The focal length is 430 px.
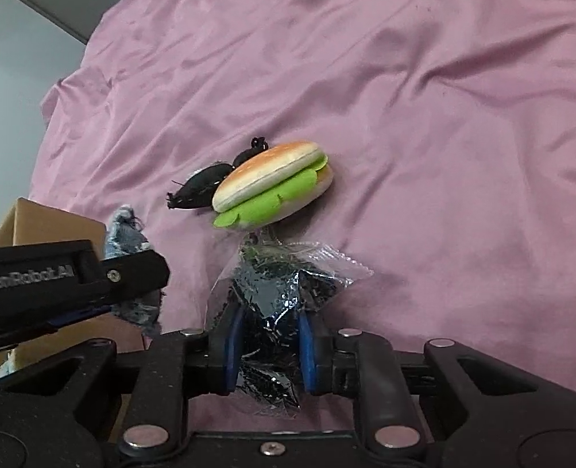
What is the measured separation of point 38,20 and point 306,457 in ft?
5.595

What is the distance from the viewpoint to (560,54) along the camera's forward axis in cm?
15.3

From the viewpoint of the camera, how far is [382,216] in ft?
0.603

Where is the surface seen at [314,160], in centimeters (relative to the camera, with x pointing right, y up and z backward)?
(1.2, 3.3, -19.3)

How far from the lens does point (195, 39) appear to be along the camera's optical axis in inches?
13.82

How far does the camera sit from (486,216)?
0.153 metres

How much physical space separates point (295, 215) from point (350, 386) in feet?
0.429

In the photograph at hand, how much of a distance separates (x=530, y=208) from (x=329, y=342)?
0.098 meters

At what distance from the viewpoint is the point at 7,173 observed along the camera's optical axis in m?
1.209

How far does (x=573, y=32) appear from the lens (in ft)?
0.494

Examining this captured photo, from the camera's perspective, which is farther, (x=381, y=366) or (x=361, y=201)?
(x=361, y=201)

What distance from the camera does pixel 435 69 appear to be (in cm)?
18.4

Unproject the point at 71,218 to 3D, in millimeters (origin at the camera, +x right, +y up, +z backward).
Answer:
(-155, 10, -281)

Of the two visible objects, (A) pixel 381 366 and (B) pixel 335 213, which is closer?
(A) pixel 381 366

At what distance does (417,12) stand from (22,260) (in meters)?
0.202

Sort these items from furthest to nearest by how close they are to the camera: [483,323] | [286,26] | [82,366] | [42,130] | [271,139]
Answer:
[42,130]
[286,26]
[271,139]
[483,323]
[82,366]

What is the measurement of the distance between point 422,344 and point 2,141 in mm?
1485

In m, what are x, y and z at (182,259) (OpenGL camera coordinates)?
(-0.067, -0.017, -0.266)

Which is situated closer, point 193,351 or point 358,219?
point 193,351

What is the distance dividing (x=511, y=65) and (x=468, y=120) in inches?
1.46

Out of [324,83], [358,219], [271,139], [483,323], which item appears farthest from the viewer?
[271,139]

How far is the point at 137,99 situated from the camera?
375 millimetres

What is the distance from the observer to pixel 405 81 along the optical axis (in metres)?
0.197
